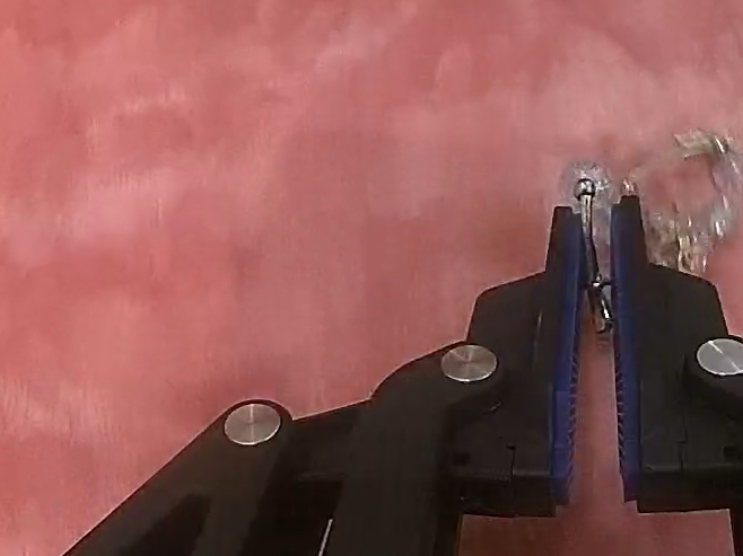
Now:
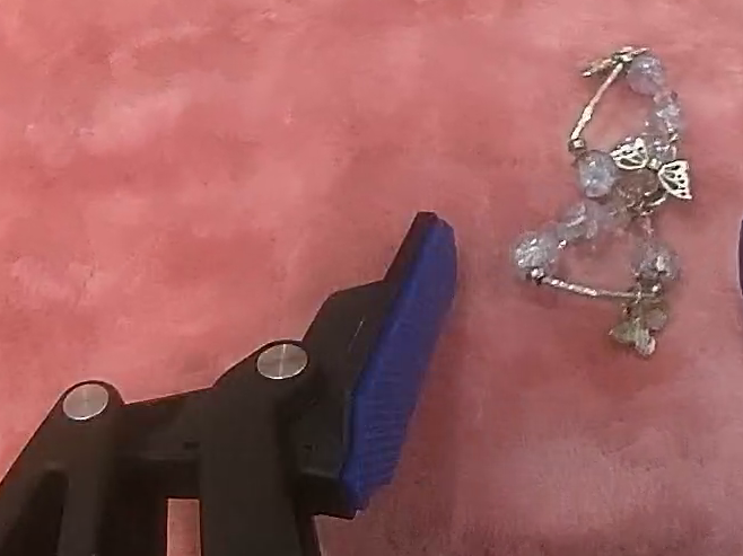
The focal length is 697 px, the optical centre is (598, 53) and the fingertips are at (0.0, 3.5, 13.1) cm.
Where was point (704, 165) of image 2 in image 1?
out of view
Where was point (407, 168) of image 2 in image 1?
[425, 287]
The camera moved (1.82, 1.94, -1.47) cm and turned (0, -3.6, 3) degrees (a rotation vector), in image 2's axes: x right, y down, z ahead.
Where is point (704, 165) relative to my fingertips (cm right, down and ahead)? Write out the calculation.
Same point in image 1: out of view, so can't triangulate
Depth ~ 15.5 cm
Right of the camera = (x - centre x) * depth / focal length = (704 - 598) * 15.5 / 697 = 2.4 cm
Down from the camera = (y - centre y) * depth / focal length = (165 - 53) * 15.5 / 697 = 2.5 cm
Offset = (right, down, depth) - fingertips = (2.4, 2.5, 15.5) - (0.0, 3.5, 13.1) = (2.4, -1.0, 2.4) cm
Between the fingers? no
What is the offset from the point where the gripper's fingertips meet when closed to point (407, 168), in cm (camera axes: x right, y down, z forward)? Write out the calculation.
Same point in image 1: (425, 287)
Lens distortion: large, but it has little effect on this depth
Without the rotation = (425, 287) rotated by (0, 3.6, -3) degrees = (483, 291)
Parallax in y = 291 - 168 = 123 px
Pixels from centre = 291 - 53 = 238 px
Depth = (focal length * move down - pixels from centre * move ahead) / parallax = (697 * 1.94 - 238 * (-1.47)) / 123 = (1352.18 - (-349.86)) / 123 = 1702.04 / 123 = 13.8 cm
Right of the camera ~ -3.9 cm
Down from the camera ~ 2.4 cm
Offset = (right, down, depth) - fingertips = (-3.9, 2.4, 13.8) - (0.0, 3.5, 13.1) = (-3.9, -1.1, 0.7) cm
Between the fingers? maybe
